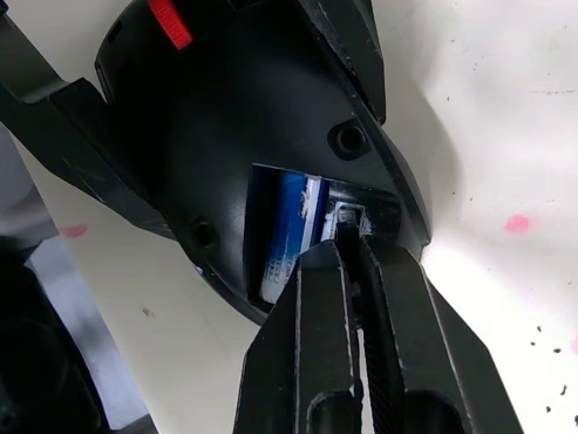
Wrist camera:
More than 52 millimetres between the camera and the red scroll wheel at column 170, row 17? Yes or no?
Yes
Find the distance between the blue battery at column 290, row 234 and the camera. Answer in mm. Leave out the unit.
116
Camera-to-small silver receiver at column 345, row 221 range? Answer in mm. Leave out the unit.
111
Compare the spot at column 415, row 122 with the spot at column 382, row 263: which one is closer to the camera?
spot at column 382, row 263
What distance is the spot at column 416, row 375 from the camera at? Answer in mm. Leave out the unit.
59
